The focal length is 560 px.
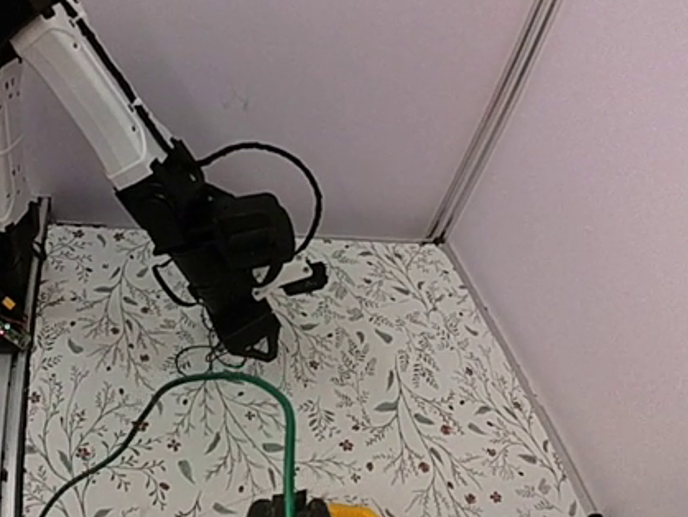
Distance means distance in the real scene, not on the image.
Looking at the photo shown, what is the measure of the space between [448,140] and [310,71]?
11.85 inches

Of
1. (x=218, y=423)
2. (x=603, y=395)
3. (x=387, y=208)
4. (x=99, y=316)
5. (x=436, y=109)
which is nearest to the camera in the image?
(x=218, y=423)

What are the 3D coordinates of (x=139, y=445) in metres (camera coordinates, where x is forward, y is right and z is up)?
(0.574, -0.224, -0.212)

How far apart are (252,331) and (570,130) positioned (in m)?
0.57

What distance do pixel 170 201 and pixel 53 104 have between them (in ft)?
1.27

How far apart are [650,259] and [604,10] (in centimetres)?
37.2

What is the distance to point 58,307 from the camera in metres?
0.67

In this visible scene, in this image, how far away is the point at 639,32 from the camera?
675 mm

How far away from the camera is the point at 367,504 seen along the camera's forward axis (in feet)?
2.02

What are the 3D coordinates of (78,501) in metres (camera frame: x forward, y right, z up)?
(0.499, -0.268, -0.256)

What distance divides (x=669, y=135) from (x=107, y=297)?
784 millimetres

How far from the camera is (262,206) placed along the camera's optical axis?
1.724ft

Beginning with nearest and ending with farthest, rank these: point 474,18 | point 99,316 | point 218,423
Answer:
point 218,423 → point 99,316 → point 474,18

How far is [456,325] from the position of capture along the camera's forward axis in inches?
35.76

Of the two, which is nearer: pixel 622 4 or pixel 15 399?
pixel 15 399

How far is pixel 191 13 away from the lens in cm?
69.6

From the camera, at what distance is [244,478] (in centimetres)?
59.2

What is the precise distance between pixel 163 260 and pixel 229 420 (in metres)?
0.28

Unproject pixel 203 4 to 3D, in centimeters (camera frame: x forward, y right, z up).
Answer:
(69.1, -18.6, 34.6)

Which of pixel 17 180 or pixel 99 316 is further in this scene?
pixel 99 316

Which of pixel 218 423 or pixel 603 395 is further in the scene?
pixel 603 395

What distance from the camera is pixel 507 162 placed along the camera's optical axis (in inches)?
37.27

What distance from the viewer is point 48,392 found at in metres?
0.58
